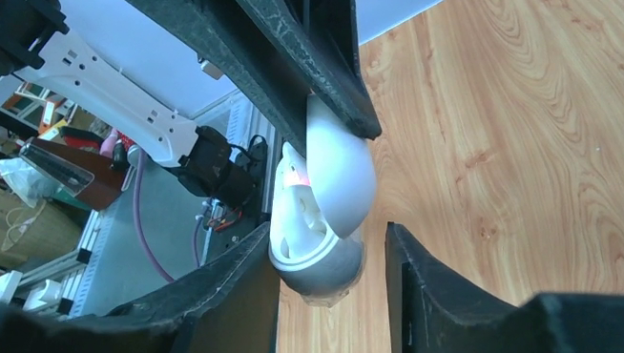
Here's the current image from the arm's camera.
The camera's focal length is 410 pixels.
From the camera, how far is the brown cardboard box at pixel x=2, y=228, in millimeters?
3454 mm.
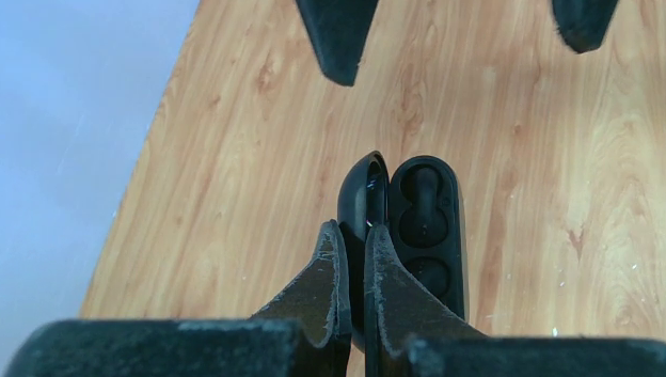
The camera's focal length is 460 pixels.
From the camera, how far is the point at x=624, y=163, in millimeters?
365 mm.
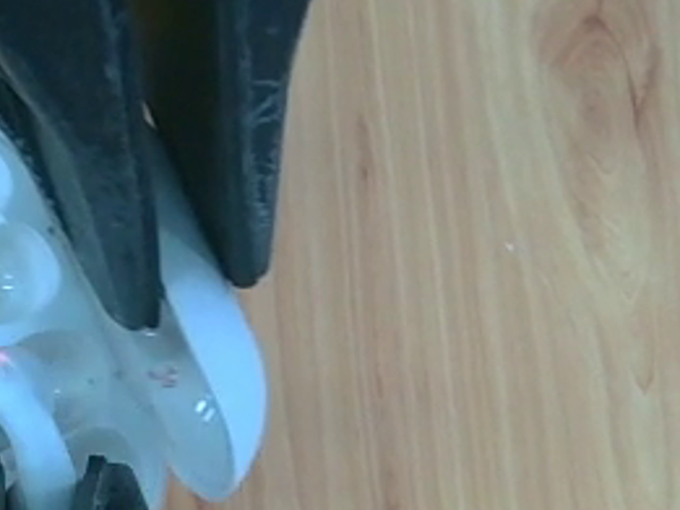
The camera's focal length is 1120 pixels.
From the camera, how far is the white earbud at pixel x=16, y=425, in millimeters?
134 mm.
